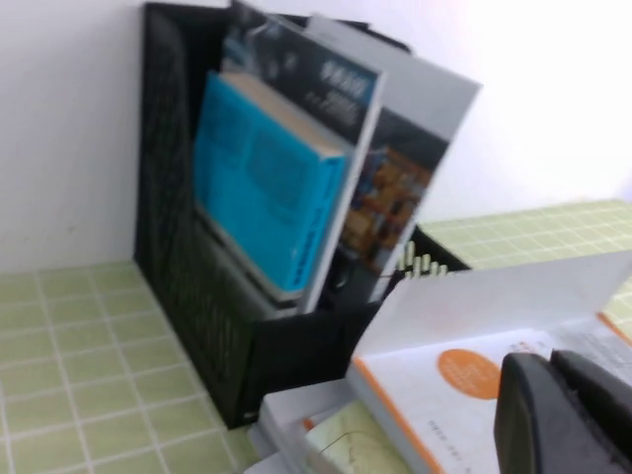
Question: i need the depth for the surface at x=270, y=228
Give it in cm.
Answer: ~44 cm.

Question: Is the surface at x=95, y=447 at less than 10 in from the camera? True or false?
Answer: False.

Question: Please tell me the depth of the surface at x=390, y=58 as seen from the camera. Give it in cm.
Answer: ~50 cm.

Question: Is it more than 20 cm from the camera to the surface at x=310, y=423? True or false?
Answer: True.

